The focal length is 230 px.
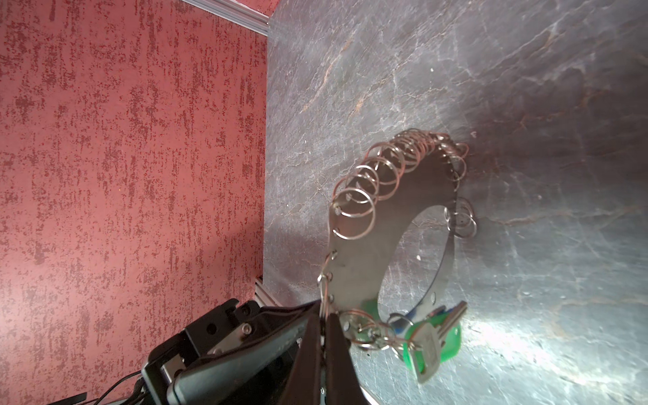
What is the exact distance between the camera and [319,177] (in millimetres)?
409

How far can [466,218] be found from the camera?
0.660 feet

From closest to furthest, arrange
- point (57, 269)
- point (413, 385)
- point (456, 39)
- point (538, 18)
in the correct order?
point (538, 18), point (456, 39), point (413, 385), point (57, 269)

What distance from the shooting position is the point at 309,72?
0.45 meters

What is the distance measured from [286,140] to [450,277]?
0.42 meters

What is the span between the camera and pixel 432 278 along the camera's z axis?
0.23 meters

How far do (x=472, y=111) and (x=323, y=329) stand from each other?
8.25 inches

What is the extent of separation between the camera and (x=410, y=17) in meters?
0.25

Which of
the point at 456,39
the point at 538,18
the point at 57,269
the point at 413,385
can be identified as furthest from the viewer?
the point at 57,269

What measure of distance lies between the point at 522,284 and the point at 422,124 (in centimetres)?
15.6

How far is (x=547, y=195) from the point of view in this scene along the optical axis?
0.518ft

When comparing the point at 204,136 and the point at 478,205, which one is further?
the point at 204,136

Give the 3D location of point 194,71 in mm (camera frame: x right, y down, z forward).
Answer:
(-339, -314, 613)

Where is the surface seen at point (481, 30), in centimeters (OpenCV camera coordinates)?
(13.8, -13.2, 19.4)

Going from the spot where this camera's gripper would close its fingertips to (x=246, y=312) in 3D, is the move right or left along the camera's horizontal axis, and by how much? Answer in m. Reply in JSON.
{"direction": "left", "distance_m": 0.055}

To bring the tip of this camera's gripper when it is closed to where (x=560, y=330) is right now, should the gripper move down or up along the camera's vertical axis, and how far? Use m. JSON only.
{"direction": "down", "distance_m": 0.033}

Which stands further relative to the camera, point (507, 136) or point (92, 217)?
point (92, 217)

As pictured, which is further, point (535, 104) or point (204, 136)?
point (204, 136)

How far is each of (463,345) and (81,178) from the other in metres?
0.73

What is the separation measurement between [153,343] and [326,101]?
2.202ft

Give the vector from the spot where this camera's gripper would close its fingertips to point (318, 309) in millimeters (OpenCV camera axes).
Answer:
(0, -2, 9)

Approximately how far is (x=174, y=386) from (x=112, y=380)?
64.2 cm

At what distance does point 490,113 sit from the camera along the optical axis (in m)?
0.19

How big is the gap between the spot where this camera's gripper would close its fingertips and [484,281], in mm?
168

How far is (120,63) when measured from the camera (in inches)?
20.95

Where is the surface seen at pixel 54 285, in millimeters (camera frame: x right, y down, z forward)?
(-555, 176, 475)

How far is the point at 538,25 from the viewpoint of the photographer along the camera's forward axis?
0.538ft
